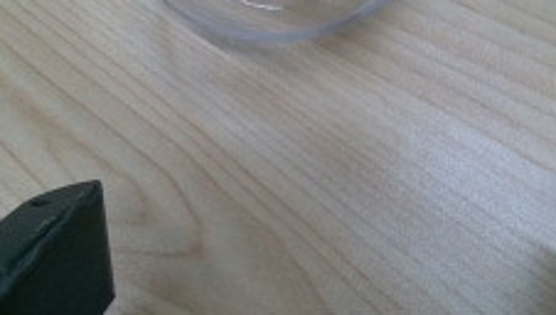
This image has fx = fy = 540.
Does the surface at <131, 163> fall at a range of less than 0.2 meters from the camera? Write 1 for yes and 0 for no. 1
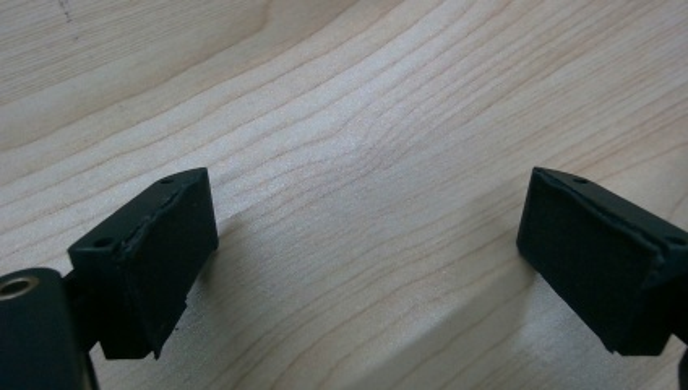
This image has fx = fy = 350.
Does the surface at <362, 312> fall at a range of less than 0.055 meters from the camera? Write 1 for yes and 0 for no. 0
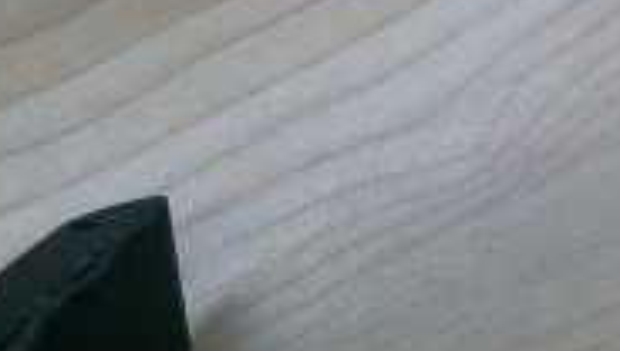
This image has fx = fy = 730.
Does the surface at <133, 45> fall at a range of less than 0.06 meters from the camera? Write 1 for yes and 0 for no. 0
